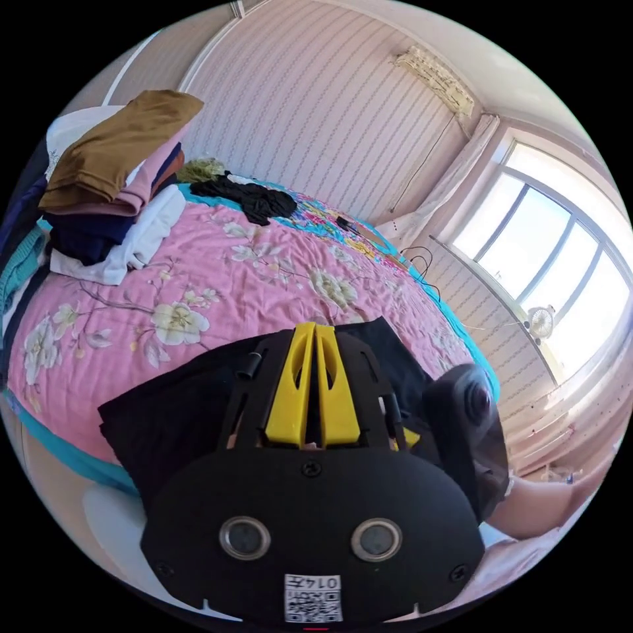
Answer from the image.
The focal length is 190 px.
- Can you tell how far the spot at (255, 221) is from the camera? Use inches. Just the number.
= 26.7
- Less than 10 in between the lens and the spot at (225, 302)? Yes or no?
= No
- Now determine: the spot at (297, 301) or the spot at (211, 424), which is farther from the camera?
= spot at (297, 301)
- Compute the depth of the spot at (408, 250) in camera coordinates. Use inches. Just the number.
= 82.5
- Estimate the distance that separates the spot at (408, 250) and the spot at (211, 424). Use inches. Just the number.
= 99.3
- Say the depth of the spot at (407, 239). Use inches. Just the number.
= 79.2
